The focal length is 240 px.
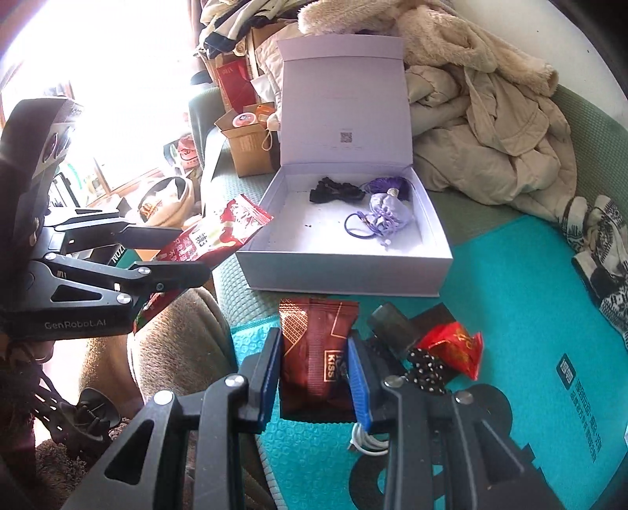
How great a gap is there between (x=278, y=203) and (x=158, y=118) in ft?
6.152

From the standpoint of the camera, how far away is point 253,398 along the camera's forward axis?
0.226 feet

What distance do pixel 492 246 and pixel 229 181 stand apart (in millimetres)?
528

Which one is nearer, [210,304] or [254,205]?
[254,205]

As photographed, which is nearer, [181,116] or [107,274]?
[107,274]

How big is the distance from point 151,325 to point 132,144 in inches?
98.21

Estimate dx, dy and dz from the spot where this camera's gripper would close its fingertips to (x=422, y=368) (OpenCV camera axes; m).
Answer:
(0.089, 0.043, 0.040)

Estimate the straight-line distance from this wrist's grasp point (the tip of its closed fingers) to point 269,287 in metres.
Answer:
0.154

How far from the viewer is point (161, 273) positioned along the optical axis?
0.378ft

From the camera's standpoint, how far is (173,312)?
221 millimetres

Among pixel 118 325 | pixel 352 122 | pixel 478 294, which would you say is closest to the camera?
pixel 118 325

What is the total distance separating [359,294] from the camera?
26.2 cm

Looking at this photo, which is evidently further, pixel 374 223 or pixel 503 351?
pixel 374 223

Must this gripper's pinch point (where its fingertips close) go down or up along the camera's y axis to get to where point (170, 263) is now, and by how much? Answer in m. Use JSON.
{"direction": "up", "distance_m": 0.041}

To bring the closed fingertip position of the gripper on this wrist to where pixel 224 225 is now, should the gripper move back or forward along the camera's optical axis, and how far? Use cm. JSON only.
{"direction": "forward", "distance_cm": 2.9}

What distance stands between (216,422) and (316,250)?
0.895 ft

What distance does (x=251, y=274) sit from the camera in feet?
0.863

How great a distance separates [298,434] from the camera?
172 millimetres

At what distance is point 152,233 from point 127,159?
2.609m

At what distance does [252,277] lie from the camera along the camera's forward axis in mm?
267

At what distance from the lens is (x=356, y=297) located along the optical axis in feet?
0.860

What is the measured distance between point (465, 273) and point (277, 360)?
27.6cm

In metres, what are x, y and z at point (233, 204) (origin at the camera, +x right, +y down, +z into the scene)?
(-0.058, -0.049, 0.168)

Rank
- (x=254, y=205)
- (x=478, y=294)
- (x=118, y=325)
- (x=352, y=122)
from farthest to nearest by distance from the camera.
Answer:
(x=352, y=122)
(x=478, y=294)
(x=254, y=205)
(x=118, y=325)

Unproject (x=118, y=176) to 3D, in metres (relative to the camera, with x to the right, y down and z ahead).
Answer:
(-1.923, -0.947, 1.687)

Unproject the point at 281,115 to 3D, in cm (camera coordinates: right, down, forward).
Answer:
(-5.3, -27.7, 36.1)

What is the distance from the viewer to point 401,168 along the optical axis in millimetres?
357
